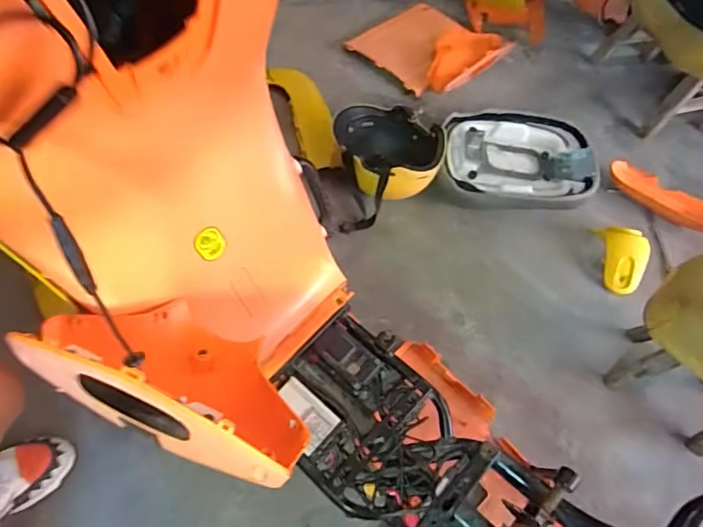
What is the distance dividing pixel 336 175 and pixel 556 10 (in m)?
0.99

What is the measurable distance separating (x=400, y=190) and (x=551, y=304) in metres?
0.41

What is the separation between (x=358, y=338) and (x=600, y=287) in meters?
0.68

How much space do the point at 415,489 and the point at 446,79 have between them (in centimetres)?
110.1

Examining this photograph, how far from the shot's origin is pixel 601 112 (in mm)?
1493

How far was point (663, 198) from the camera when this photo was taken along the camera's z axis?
52.89 inches

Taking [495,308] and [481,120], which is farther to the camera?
[481,120]

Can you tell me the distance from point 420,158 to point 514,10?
0.70 metres

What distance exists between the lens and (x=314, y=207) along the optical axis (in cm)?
73.0

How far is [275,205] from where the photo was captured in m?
0.65

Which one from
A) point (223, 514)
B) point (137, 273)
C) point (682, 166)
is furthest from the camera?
point (682, 166)

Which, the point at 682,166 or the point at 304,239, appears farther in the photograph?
the point at 682,166

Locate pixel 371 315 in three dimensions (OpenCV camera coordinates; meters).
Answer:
(0.041, 0.112, 1.124)

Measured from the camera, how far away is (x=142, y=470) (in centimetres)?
87.3

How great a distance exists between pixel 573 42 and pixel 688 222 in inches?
27.15

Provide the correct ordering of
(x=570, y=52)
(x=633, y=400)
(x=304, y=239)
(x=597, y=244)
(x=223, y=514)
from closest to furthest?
1. (x=304, y=239)
2. (x=223, y=514)
3. (x=633, y=400)
4. (x=597, y=244)
5. (x=570, y=52)

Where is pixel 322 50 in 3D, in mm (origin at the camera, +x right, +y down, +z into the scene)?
(-82, -594, 1488)

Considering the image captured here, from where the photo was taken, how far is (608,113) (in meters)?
1.50

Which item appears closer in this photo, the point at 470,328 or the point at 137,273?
the point at 137,273

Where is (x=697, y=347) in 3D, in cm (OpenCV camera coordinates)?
(56.8, 14.0, 89.5)

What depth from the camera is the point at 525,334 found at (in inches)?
44.00

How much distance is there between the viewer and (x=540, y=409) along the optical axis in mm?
1026

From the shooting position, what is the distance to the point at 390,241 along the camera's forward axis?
1.20 metres
